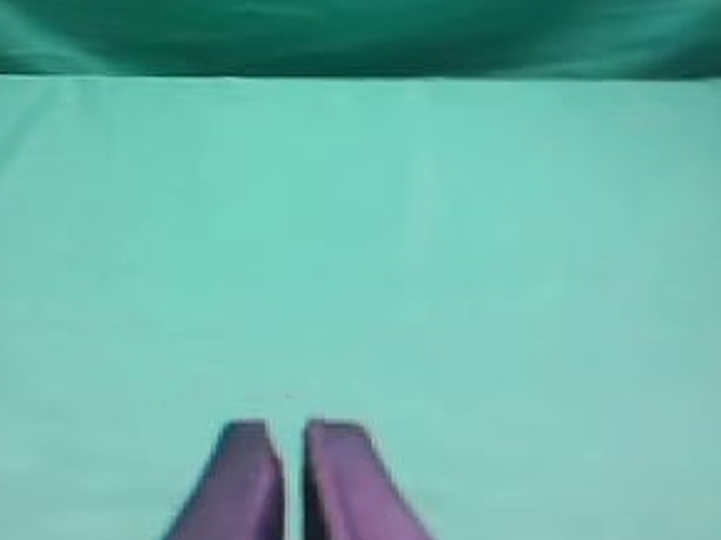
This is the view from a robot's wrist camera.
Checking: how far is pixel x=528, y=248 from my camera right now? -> Maybe 58.3 centimetres.
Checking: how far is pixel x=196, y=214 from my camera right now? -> Maybe 62.2 centimetres.
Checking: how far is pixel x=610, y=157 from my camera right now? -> Maybe 64.8 centimetres.
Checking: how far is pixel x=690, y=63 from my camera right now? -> Maybe 74.9 centimetres.
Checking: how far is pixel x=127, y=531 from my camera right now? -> Maybe 44.4 centimetres.
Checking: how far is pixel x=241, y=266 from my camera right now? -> Maybe 58.0 centimetres.
